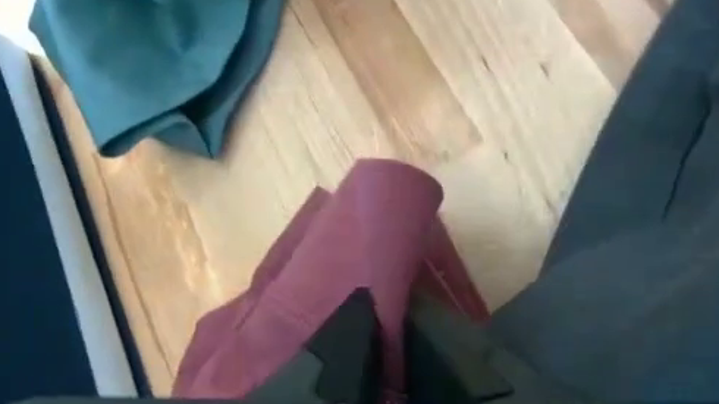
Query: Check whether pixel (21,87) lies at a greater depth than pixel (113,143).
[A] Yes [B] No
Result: A
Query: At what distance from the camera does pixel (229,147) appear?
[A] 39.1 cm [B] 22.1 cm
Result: B
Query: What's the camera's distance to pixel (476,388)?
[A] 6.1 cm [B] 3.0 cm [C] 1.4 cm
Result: A
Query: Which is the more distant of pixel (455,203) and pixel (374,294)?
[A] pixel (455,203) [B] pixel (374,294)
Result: A
